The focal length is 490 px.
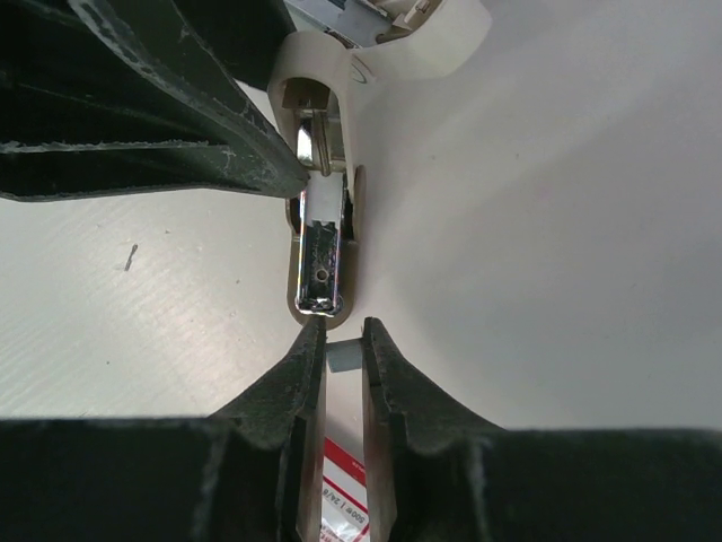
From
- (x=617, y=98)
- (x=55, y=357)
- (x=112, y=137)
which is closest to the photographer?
(x=112, y=137)

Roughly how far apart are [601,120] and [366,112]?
0.091m

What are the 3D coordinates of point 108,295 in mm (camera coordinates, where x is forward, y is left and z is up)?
(209, 110, -11)

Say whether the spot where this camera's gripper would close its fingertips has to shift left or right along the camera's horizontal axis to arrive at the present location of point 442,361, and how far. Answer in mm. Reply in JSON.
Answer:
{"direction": "right", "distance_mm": 38}

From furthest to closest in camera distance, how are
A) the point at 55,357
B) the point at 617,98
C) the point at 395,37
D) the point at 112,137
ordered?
the point at 55,357, the point at 617,98, the point at 395,37, the point at 112,137

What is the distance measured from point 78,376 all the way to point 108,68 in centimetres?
16.5

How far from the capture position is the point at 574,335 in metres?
0.193

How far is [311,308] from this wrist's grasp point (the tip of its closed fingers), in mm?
41

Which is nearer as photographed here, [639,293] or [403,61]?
[403,61]

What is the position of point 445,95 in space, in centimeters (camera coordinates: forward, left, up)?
(19.2, -3.3, 6.9)

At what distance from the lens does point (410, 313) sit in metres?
0.198

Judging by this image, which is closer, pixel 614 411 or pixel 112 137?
pixel 112 137

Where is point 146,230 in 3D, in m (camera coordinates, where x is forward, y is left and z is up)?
(0.206, 0.092, 0.017)

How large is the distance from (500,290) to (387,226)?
2.04 inches

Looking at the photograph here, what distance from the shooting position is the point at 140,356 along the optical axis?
0.686ft

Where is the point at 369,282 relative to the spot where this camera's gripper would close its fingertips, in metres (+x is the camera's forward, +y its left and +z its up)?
(0.049, -0.008, 0.012)

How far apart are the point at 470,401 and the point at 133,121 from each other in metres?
0.157

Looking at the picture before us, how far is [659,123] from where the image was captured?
186 millimetres

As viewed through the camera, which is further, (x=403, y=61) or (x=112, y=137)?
(x=403, y=61)

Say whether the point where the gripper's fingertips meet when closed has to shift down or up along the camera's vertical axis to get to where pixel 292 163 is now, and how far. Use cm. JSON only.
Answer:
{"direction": "up", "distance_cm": 4.7}

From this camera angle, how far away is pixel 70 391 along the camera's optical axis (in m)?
0.213

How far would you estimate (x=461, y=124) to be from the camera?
0.192 meters

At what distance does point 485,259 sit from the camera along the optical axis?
0.194 m

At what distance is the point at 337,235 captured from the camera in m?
0.181

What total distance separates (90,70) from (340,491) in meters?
0.162

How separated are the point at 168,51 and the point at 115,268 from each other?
149 mm

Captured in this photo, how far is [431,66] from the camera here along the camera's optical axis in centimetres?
13.7
